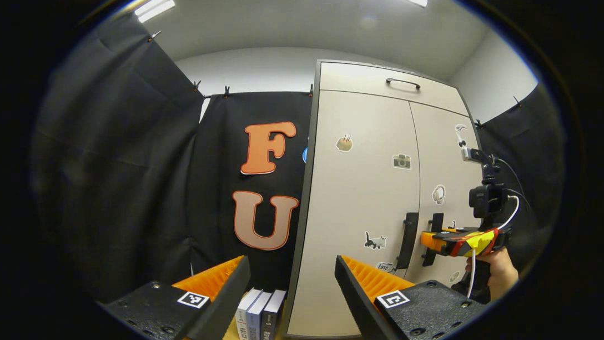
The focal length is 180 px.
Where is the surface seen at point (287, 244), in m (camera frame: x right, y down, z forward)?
(-0.069, 0.416, 0.799)

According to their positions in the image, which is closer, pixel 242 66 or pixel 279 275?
pixel 279 275

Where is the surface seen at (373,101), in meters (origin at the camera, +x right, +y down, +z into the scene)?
(0.202, -0.218, 0.437)

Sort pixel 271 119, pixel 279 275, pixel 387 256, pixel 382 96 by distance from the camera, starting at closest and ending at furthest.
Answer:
pixel 387 256, pixel 382 96, pixel 279 275, pixel 271 119

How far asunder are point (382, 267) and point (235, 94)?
4.205ft

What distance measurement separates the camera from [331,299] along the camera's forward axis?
0.31 m

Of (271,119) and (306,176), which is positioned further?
(271,119)

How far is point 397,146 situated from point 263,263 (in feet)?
2.77

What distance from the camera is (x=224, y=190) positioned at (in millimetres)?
859

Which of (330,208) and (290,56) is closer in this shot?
(330,208)

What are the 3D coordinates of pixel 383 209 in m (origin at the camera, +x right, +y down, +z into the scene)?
(0.179, 0.096, 0.352)

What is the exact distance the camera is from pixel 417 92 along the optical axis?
1.414 ft

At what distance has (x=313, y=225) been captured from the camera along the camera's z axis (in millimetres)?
352

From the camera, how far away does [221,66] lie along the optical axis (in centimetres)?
163.9

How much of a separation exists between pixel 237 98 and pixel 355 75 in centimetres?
84.7

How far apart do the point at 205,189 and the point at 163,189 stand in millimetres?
239

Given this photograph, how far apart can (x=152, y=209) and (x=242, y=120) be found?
0.73 metres

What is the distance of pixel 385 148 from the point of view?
392mm

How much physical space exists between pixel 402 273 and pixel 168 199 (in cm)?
93.6

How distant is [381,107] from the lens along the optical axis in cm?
42.8

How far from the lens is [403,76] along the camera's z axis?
45.8 centimetres

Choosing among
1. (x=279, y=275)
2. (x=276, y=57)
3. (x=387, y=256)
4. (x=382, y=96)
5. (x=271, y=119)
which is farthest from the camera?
(x=276, y=57)

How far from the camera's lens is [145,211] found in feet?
1.61
